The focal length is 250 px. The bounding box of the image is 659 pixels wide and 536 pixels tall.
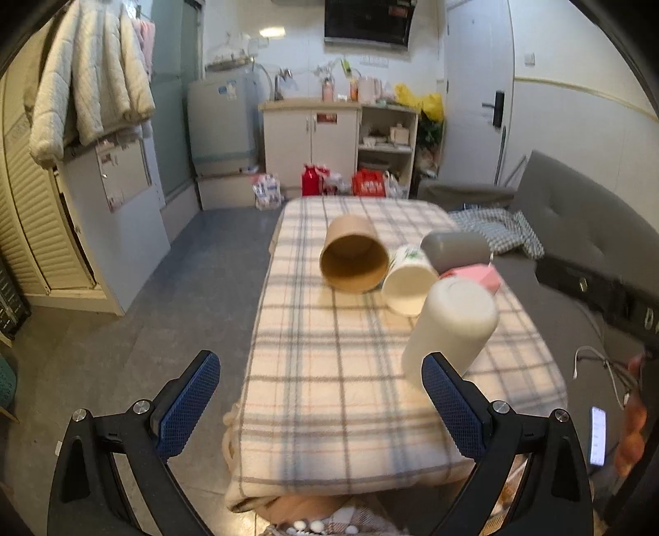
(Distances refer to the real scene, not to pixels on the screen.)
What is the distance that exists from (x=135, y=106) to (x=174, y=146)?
2.893 feet

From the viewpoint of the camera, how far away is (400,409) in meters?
0.209

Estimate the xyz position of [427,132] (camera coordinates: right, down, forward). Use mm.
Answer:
(893, -1244, 1704)

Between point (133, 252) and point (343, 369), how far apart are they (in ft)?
4.170

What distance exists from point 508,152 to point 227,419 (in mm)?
1812

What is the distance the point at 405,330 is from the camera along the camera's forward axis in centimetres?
28.7

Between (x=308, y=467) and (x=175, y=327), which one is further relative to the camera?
(x=175, y=327)

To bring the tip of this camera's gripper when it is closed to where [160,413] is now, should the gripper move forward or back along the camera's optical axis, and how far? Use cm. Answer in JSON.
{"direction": "back", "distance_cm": 7.0}

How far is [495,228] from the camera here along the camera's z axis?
0.858m

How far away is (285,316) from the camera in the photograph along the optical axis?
303mm

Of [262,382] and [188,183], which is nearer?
[262,382]

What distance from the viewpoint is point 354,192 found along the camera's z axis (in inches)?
72.38

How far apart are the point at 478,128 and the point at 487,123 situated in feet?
0.352

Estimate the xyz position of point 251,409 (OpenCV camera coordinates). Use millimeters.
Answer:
(-64, 118, 208)

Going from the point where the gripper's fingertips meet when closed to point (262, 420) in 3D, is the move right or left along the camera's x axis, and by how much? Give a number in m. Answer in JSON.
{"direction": "left", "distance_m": 0.051}

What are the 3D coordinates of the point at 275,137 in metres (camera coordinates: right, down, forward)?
(-0.336, -1.080, 1.659)

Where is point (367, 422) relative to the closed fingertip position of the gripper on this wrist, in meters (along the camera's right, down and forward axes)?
(0.043, 0.091, 0.069)

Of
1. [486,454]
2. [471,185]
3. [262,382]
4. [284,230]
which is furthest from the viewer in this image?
[471,185]

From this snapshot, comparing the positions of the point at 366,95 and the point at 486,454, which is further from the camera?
the point at 366,95

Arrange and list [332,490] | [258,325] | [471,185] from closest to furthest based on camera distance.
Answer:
[332,490]
[258,325]
[471,185]

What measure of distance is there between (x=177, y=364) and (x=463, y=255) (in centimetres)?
92.6

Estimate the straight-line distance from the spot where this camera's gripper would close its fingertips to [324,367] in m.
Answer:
0.128

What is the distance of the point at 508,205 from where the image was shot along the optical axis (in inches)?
39.61

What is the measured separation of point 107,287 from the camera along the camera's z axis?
0.840 meters

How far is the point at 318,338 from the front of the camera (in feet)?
0.908

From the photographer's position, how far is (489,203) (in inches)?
40.26

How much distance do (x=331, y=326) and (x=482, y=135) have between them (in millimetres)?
1799
